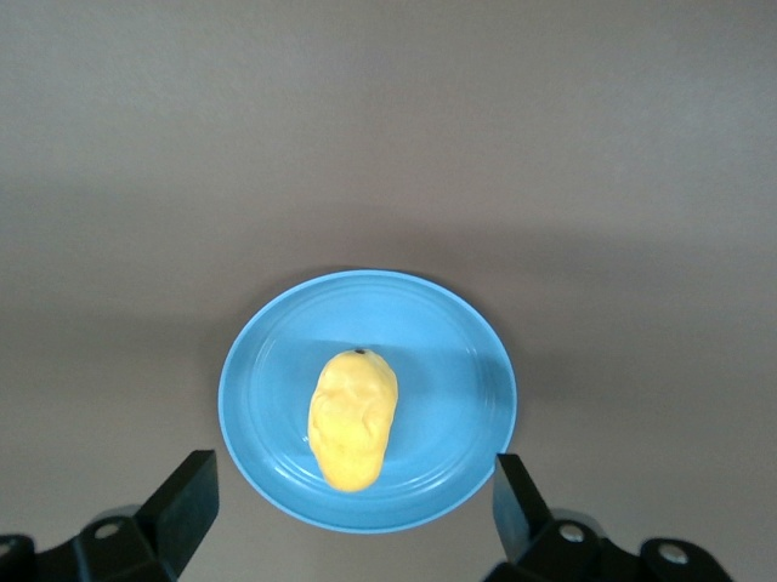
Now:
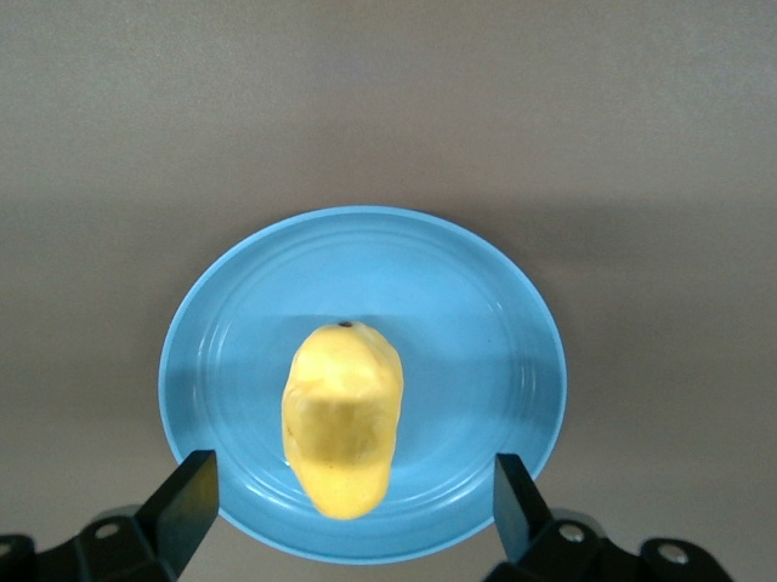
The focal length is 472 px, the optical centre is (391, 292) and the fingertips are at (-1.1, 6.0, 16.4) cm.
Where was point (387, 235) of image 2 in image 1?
[394, 289]
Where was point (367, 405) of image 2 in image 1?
[372, 410]
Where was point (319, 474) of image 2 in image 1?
[334, 456]
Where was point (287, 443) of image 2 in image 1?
[311, 433]
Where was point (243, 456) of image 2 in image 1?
[271, 443]
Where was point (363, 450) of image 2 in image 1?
[366, 442]
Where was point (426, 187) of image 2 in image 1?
[426, 258]
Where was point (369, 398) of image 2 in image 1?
[374, 405]
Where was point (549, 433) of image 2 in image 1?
[503, 438]
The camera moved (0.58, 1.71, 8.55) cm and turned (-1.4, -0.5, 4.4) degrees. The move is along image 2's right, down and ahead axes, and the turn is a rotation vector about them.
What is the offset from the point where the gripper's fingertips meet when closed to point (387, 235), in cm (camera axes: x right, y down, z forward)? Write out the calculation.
In image 1: (394, 289)
Lens distortion: small
Without the rotation = (394, 289) rotated by (1.4, 0.5, -4.4) degrees = (397, 277)
Parallax in y = 277 - 235 = 42 px
Pixels from centre = 277 - 292 = -15 px
Depth = (focal length * move down - pixels from centre * move ahead) / parallax = (472 * 1.71 - (-15) * 8.55) / 42 = (807.12 - (-128.25)) / 42 = 935.37 / 42 = 22.3 cm
Right of the camera = (x - centre x) * depth / focal length = (387 - 391) * 22.3 / 472 = -0.2 cm
Down from the camera = (y - centre y) * depth / focal length = (235 - 292) * 22.3 / 472 = -2.7 cm
Offset = (right, down, depth) - fingertips = (-0.2, -2.7, 22.3) - (-1.1, 6.0, 16.4) = (0.9, -8.7, 5.9) cm
Would the fingertips close on that exact spot? no
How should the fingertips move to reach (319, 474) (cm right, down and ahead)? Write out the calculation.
In image 1: (334, 456)
Lens distortion: small
Without the rotation = (334, 456) rotated by (1.4, 0.5, -4.4) degrees = (351, 447)
Parallax in x = 351 - 319 = 32 px
Pixels from centre = 351 - 391 = -40 px
Depth = (focal length * move right - pixels from centre * move ahead) / parallax = (472 * 0.58 - (-40) * 8.55) / 32 = (273.76 - (-342)) / 32 = 615.76 / 32 = 19.2 cm
Right of the camera = (x - centre x) * depth / focal length = (319 - 391) * 19.2 / 472 = -2.9 cm
Down from the camera = (y - centre y) * depth / focal length = (474 - 292) * 19.2 / 472 = 7.4 cm
Offset = (right, down, depth) - fingertips = (-2.9, 7.4, 19.2) - (-1.1, 6.0, 16.4) = (-1.8, 1.4, 2.8) cm
Would the fingertips close on that exact spot? no
